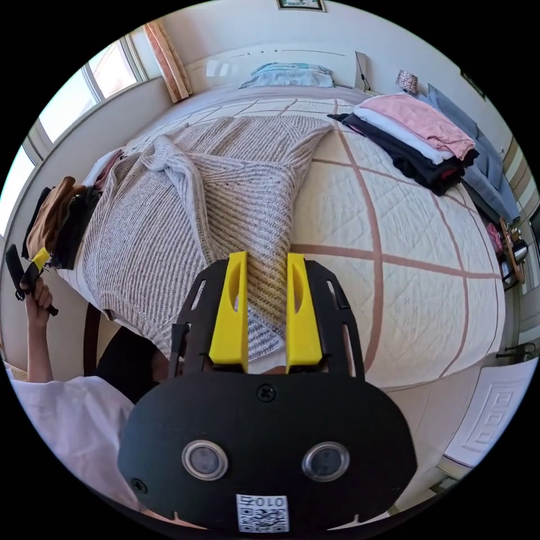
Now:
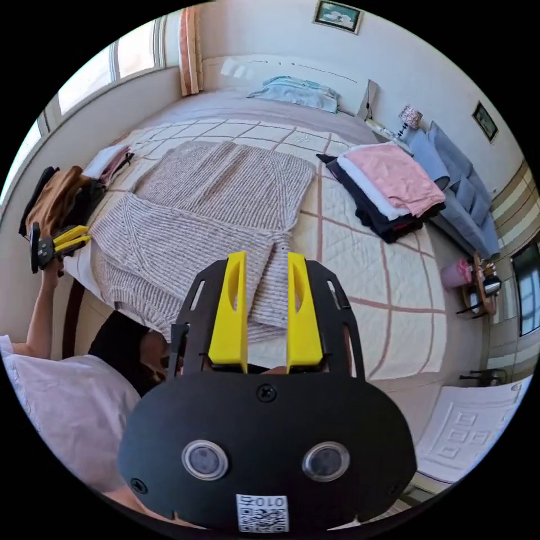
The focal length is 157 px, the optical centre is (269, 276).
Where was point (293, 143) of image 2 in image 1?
[298, 109]
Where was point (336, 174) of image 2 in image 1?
[357, 128]
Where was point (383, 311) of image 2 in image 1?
[458, 279]
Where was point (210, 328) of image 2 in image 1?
on the gripper
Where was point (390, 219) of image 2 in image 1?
[435, 163]
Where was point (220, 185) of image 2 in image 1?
[222, 150]
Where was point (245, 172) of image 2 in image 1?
[250, 135]
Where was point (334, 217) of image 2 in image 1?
[372, 167]
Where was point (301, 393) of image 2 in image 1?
on the gripper
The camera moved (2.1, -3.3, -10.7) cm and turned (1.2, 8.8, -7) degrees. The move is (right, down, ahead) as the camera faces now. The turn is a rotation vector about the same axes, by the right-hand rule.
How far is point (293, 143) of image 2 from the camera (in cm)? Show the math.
Match in image 1: (298, 109)
Lens distortion: too large to triangulate
Estimated depth ≈ 49.2 cm
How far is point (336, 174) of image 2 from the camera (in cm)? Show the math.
Match in image 1: (357, 128)
Lens distortion: too large to triangulate
Estimated depth ≈ 40.8 cm
